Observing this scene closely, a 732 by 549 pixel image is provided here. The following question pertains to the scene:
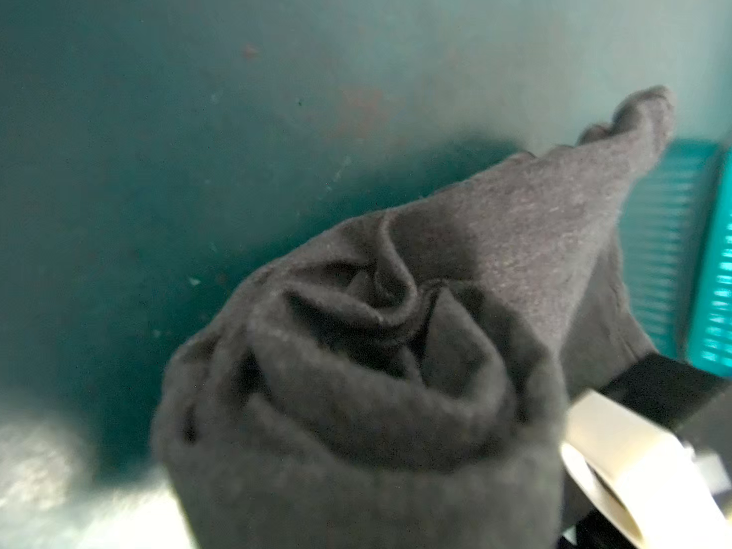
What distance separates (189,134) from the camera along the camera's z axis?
0.082 meters

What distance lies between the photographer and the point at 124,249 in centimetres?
7.9

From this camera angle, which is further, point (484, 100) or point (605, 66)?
point (605, 66)

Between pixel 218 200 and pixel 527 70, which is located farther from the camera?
pixel 527 70

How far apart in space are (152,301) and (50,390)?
0.087 feet

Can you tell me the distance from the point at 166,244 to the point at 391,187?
6.8 centimetres

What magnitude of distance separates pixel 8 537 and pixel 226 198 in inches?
3.39

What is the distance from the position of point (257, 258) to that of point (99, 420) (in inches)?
2.03

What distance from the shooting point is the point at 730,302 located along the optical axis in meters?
0.264

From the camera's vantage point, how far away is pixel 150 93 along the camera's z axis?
0.252 feet

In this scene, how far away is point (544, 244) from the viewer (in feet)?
0.289

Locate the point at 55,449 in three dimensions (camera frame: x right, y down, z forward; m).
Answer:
(-0.071, 0.038, 0.078)

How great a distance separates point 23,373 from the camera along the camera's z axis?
7.3cm

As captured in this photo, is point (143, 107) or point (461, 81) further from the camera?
point (461, 81)

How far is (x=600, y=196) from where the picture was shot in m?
0.095

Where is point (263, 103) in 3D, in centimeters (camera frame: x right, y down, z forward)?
(-2.7, -4.3, 8.9)

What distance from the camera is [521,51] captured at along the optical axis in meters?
0.134

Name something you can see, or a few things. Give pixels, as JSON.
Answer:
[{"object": "roll", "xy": [363, 351]}]
